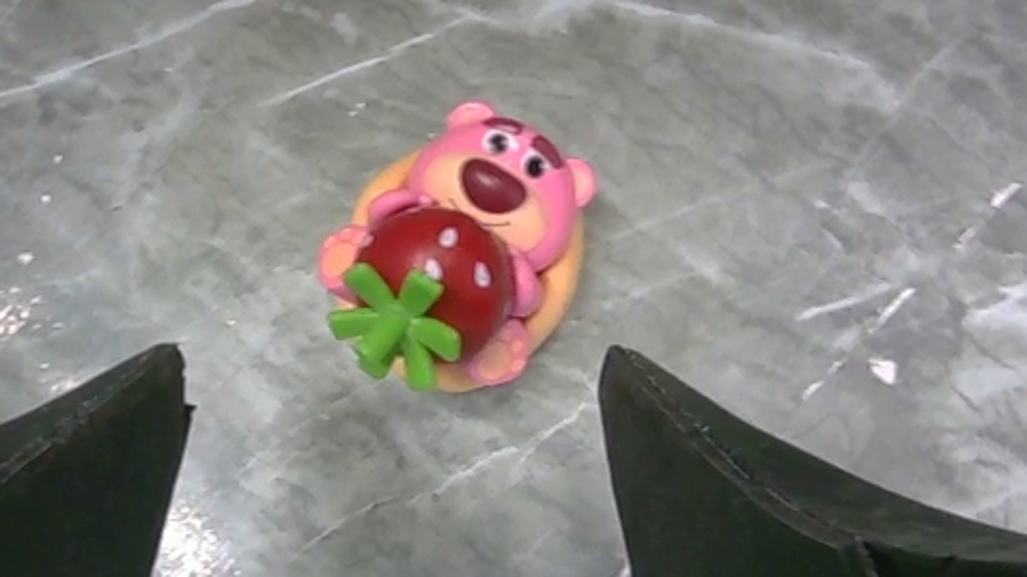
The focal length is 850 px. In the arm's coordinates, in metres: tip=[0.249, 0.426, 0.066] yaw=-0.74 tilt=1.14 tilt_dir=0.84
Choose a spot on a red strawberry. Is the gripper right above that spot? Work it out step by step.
Red strawberry: pixel (459, 268)
Going straight down, the gripper lands at: (390, 367)
Offset right in the picture ≈ 0.012 m
Offset up in the picture ≈ 0.018 m
Picture right, in the arm's axes = (cos(yaw), sin(yaw)) = (cos(-0.74), sin(-0.74)) = (0.738, -0.674)
Picture up, in the arm's axes = (-sin(yaw), cos(yaw)) = (0.674, 0.738)
Move = offset right * picture right + offset up * picture up = 0.012 * (0.738, -0.674) + 0.018 * (0.674, 0.738) = (0.021, 0.005) m
Goal = tip + move = (0.249, 0.426) + (0.021, 0.005) = (0.270, 0.431) m
Length of the move = sqrt(0.021^2 + 0.005^2) = 0.022 m
Lined up (within 0.02 m)? 0.022 >= 0.02, so no
